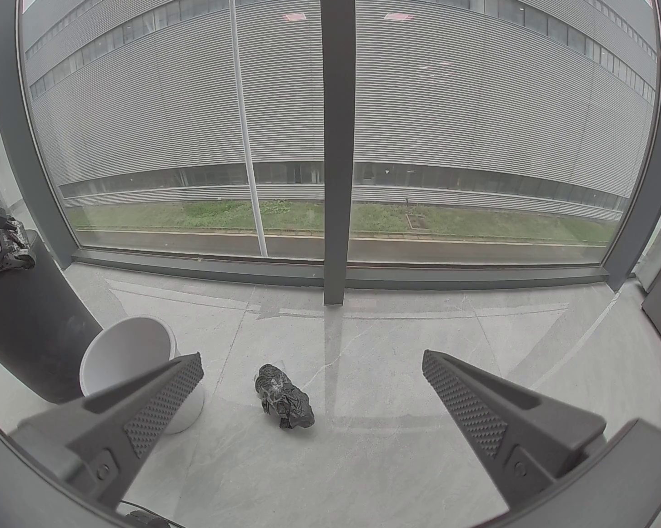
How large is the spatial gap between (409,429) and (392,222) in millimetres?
599

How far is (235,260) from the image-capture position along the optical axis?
89.2cm

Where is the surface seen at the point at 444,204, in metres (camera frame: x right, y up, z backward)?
(0.378, 0.188, -0.724)

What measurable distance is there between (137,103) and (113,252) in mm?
762

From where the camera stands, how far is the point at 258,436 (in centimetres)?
47.9

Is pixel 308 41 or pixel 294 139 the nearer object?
pixel 308 41

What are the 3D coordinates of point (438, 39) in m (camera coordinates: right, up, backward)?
(0.295, 0.554, -0.414)

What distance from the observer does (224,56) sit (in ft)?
1.51

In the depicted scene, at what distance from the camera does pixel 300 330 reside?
71.9 cm

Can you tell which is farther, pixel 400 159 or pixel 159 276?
pixel 159 276

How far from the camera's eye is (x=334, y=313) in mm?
774

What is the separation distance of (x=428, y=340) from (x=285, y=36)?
3.109 feet

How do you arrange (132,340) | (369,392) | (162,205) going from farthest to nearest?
(162,205), (369,392), (132,340)

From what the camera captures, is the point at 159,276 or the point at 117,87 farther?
the point at 159,276

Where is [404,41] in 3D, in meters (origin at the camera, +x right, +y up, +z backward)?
(0.203, 0.544, -0.426)

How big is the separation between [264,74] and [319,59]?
0.16 m

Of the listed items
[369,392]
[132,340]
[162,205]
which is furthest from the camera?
[162,205]

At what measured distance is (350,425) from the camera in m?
0.51

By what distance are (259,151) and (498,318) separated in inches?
38.32

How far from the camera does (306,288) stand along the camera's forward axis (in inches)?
33.61

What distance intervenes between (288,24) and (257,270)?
793mm

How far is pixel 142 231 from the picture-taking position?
2.784 feet

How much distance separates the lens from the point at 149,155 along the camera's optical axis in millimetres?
642
